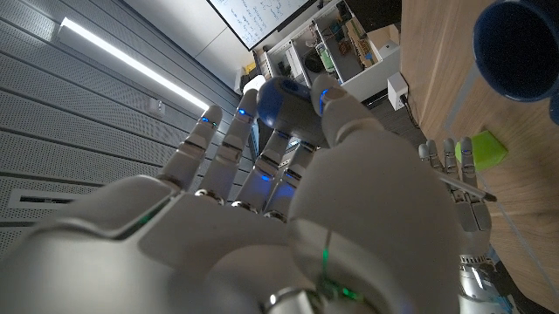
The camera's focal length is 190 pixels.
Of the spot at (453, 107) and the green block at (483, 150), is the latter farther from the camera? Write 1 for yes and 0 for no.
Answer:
0
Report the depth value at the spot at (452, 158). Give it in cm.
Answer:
36.6 centimetres
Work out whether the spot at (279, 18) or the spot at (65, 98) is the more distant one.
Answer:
the spot at (279, 18)
